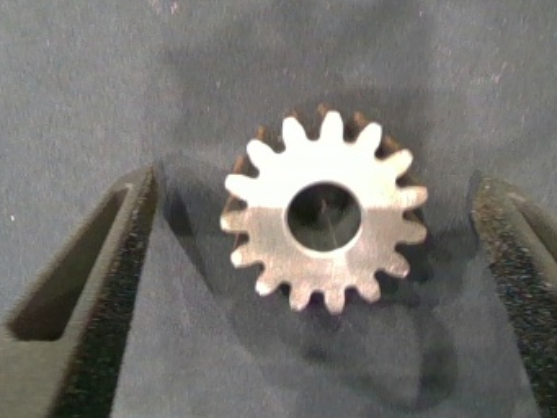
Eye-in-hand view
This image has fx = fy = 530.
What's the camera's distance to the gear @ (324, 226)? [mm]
128

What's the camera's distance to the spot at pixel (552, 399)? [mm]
86

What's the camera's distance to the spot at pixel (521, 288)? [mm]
97

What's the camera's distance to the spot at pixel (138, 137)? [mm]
131

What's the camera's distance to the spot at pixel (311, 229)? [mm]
128

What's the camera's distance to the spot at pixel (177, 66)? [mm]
126

